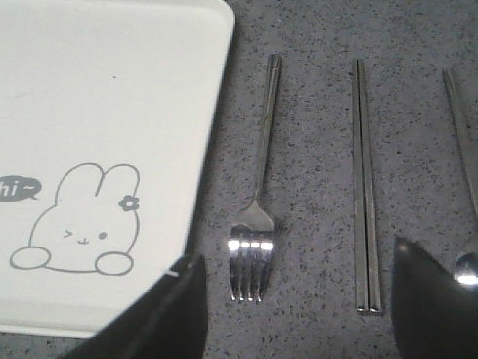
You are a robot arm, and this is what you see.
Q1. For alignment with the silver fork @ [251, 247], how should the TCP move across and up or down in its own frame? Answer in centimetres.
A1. Left by 2.7 cm / down by 7.3 cm

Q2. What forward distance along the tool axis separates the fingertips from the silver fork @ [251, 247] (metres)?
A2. 0.138 m

